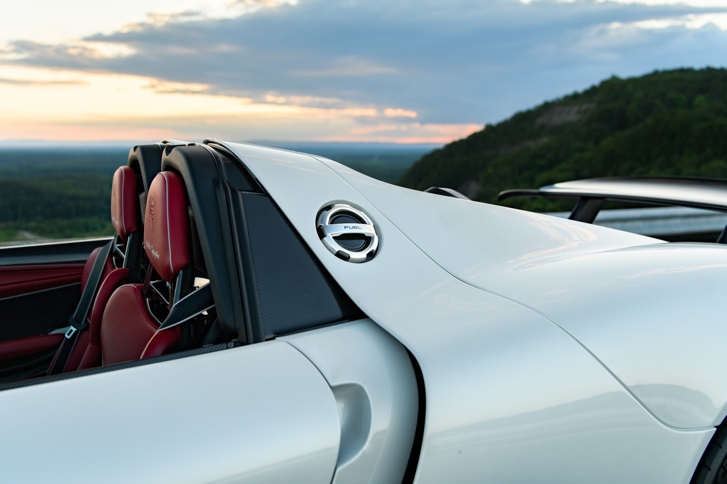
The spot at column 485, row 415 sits 1.60m from the camera.
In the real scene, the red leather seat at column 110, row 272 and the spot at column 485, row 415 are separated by 1.34m, point to point.
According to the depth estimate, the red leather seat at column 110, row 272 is 2.41m from the camera.
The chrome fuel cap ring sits 1.75m from the camera.
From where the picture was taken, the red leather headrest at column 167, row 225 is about 1.79m away.
